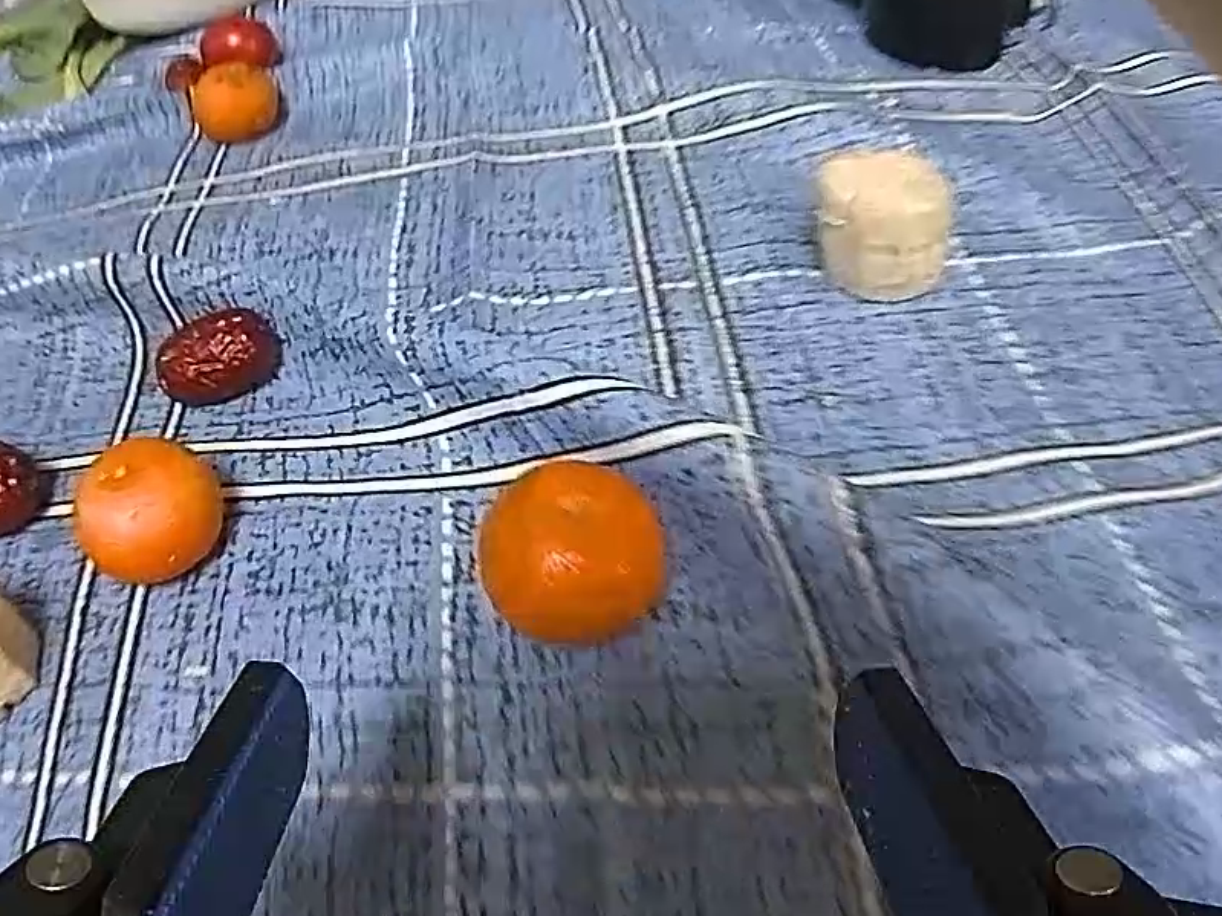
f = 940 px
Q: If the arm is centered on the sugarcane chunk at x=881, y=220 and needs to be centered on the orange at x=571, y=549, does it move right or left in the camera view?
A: Left
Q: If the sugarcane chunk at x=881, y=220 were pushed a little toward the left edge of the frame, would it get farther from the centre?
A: No
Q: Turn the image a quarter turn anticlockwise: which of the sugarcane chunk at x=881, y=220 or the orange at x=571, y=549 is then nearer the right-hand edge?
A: The orange
